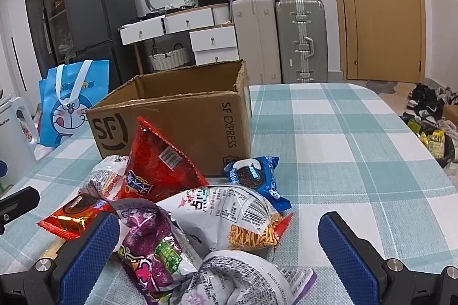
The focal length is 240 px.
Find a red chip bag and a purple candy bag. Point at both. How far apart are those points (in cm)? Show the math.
Red chip bag: at (160, 169), depth ≈ 21.3 cm
Purple candy bag: at (152, 248), depth ≈ 14.6 cm
Gap across the image ≈ 4.7 cm
Depth gap = 21.3 − 14.6 = 6.7 cm
Total distance = √(gap across the image² + depth gap²) = √(4.7² + 6.7²) = 8.2 cm
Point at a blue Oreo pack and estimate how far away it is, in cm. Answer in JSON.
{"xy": [256, 177], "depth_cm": 23.8}
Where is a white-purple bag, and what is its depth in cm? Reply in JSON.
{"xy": [239, 291], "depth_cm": 11.3}
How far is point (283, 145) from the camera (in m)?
0.334
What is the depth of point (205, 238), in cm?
16.6
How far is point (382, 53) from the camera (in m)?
1.914
